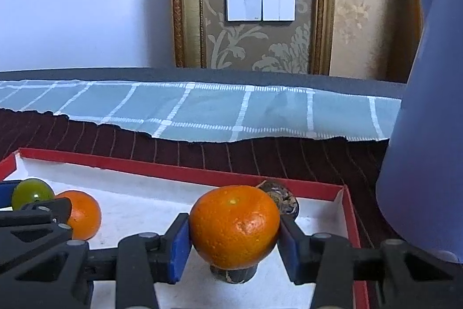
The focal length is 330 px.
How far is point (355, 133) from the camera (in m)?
0.391
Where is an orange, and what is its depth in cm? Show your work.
Pixel: (233, 222)
Edge pixels: (189, 227), (278, 227)
Span in the image = 278 − 189 = 89 px
True span ≈ 3.6 cm
Depth = focal length × true span ÷ span in the image = 330 × 3.6 ÷ 89 = 13.3 cm
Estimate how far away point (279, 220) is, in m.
0.134
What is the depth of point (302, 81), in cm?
52.0
